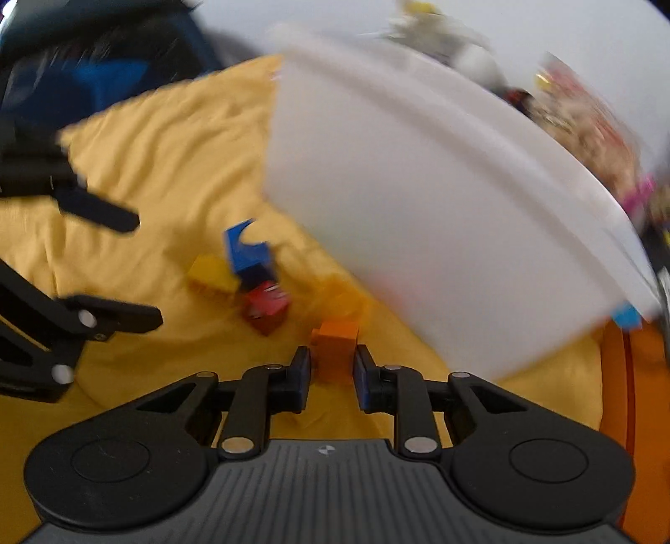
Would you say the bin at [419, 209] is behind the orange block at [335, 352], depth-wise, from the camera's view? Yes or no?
yes

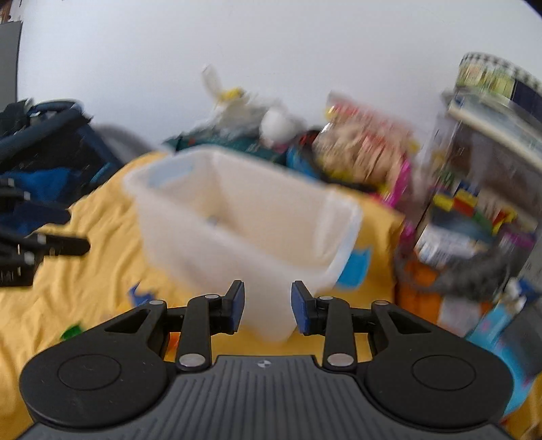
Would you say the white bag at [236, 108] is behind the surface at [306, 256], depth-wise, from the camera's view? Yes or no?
yes

